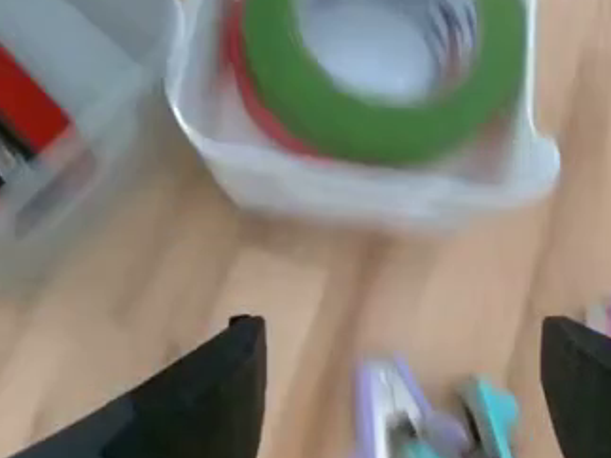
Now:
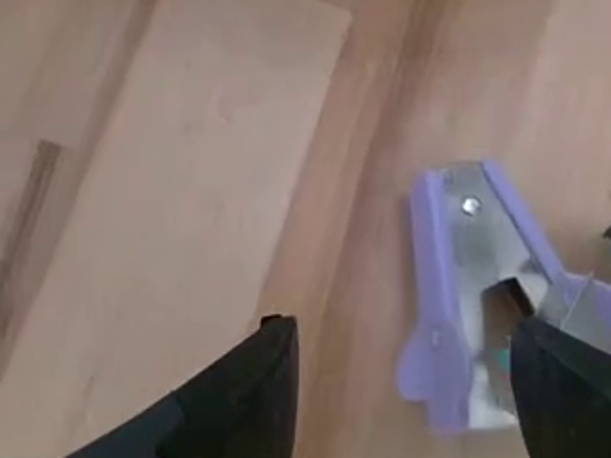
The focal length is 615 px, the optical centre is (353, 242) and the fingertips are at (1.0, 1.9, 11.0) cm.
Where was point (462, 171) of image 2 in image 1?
[382, 357]
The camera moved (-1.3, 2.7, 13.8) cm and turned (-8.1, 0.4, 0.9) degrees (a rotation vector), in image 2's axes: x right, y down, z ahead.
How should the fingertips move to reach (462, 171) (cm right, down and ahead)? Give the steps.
Same point in image 1: (382, 357)
Lens distortion: small
Corrected for the turn = (382, 357) rotated by (8.1, -0.4, -0.9) degrees = (378, 268)
Shift in y = 268 - 171 = 97 px
Pixels from centre = 268 - 242 = 26 px
Depth = (focal length * move down - pixels from centre * move ahead) / shift = (615 * 2.7 - 26 * 13.8) / 97 = (1660.5 - 358.8) / 97 = 1301.7 / 97 = 13.4 cm
Right of the camera = (x - centre x) * depth / focal length = (462 - 353) * 13.4 / 615 = 2.4 cm
Down from the camera = (y - centre y) * depth / focal length = (171 - 242) * 13.4 / 615 = -1.5 cm
From the fingertips = (right, down, depth) - fingertips = (2.4, -1.5, 13.4) - (1.0, 1.9, 11.0) = (1.4, -3.4, 2.4) cm
Between the fingers? no
